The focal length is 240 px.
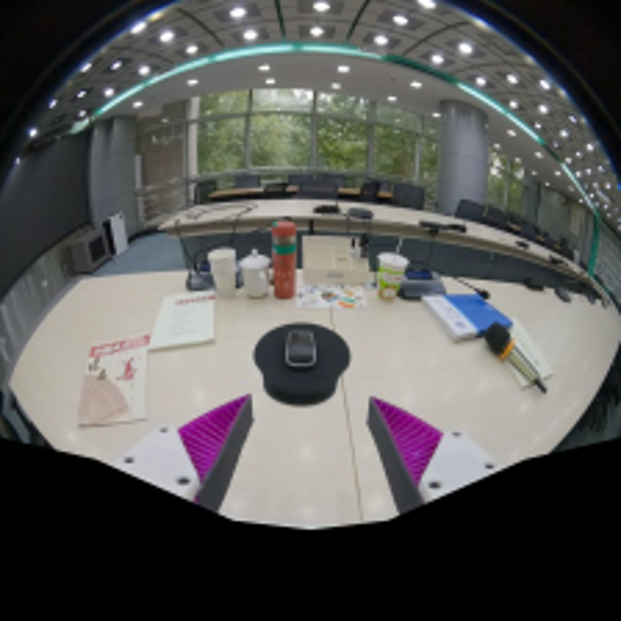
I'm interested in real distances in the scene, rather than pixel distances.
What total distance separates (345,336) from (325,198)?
2.35 meters

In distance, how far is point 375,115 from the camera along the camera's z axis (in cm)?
377.0

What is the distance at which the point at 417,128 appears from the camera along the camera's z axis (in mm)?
3894

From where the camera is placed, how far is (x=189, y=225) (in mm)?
1695

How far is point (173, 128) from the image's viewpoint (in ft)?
10.89

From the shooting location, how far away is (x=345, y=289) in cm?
78.3

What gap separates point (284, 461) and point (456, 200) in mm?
4296

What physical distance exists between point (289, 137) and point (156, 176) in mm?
3015

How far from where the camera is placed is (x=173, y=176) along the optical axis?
396.5cm

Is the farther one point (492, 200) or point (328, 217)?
point (492, 200)

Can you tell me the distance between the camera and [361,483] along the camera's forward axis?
28.9 cm

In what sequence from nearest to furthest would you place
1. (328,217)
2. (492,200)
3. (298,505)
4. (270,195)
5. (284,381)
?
(298,505), (284,381), (328,217), (270,195), (492,200)

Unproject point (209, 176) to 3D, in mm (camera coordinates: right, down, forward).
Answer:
(-2198, -2894, 4332)

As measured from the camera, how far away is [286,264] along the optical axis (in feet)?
2.19

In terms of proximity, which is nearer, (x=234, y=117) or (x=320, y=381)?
(x=320, y=381)

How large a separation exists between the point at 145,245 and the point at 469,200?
5.45 metres

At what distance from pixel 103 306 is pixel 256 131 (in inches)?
194.24

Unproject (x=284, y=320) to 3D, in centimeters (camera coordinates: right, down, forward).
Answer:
(-7.0, 2.7, 63.5)

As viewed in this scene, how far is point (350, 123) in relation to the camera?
12.905ft

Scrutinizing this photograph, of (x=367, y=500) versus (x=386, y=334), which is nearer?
(x=367, y=500)

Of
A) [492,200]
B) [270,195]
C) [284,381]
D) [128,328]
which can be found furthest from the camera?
[492,200]

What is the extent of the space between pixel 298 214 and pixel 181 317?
1.36m

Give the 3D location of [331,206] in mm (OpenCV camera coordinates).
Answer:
(159, -804, 1770)
